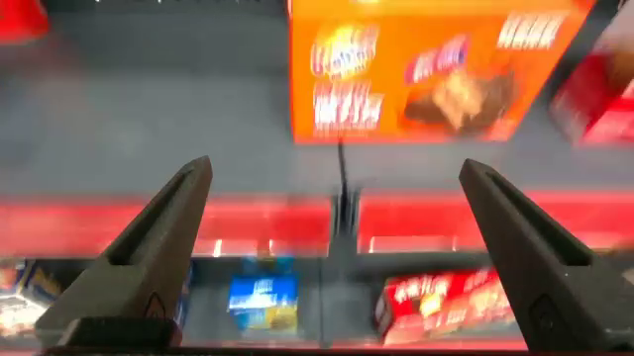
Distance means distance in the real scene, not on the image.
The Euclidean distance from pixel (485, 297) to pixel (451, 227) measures 13.0 in.
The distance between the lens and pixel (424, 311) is 18.6 in.
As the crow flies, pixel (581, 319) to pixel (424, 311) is 17.8 in.
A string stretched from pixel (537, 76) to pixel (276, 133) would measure 7.4 in.
